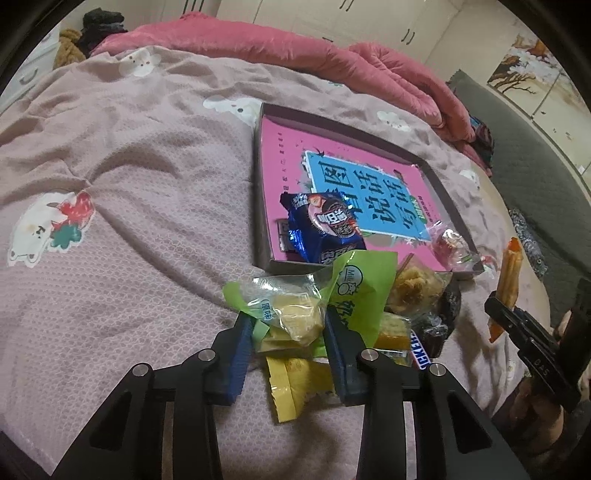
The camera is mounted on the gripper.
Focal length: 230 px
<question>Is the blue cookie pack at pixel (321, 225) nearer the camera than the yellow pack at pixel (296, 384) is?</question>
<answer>nope</answer>
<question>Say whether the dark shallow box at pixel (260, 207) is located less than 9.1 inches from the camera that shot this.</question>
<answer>yep</answer>
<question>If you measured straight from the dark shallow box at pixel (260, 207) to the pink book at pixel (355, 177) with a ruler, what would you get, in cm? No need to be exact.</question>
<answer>15 centimetres</answer>
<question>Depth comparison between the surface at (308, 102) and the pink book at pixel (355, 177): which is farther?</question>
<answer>the surface at (308, 102)</answer>
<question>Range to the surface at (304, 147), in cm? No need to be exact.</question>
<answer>26 centimetres</answer>
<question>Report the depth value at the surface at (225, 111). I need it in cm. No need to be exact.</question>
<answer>24 centimetres</answer>
